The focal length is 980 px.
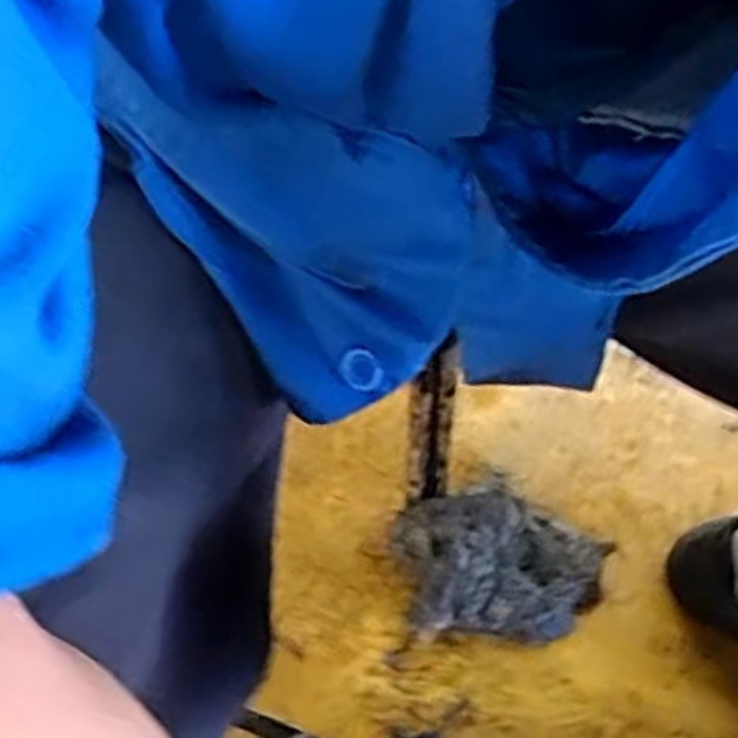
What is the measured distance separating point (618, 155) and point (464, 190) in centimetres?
6.6

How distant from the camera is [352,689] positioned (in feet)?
2.602

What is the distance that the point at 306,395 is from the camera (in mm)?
461

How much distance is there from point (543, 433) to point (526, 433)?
0.021 meters

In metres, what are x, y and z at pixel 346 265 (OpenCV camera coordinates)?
(-0.009, -0.043, 0.404)

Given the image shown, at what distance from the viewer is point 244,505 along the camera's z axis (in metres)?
0.455

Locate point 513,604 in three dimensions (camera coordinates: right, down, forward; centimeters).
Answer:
(12.1, 19.6, 80.9)

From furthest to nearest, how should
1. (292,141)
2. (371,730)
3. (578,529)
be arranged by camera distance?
(578,529) → (371,730) → (292,141)

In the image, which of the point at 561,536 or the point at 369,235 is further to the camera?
the point at 561,536

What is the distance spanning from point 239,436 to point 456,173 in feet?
0.500

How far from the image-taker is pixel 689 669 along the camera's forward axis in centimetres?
81.9

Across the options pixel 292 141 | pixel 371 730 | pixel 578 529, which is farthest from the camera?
pixel 578 529

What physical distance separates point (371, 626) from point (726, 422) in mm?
393

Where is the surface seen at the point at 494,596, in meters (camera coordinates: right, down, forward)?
(0.105, 0.189, 0.808)

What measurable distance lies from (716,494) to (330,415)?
1.834 feet

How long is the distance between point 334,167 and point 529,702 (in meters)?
0.563

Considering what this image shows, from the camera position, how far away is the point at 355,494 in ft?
2.885

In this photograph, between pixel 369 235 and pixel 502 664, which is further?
pixel 502 664

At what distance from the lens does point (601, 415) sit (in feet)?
3.009

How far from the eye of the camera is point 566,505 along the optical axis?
87.6cm

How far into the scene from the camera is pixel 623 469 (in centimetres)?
89.9

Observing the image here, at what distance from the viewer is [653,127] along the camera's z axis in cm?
37.9
